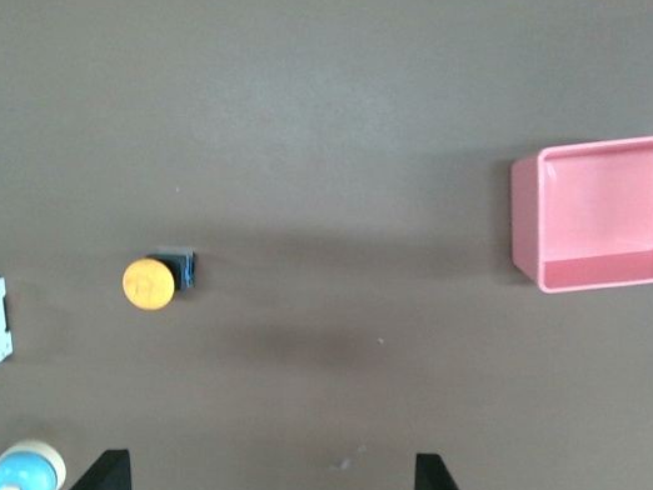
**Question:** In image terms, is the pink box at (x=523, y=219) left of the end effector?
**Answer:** No

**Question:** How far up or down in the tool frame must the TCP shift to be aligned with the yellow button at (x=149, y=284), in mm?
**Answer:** It's 40 mm up.

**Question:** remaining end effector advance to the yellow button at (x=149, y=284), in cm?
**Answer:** 20.8 cm from the fingertips.

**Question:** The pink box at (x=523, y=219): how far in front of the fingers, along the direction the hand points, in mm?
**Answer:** The pink box at (x=523, y=219) is 247 mm ahead.

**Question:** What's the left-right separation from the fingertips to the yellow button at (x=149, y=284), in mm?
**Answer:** Roughly 108 mm to the left.

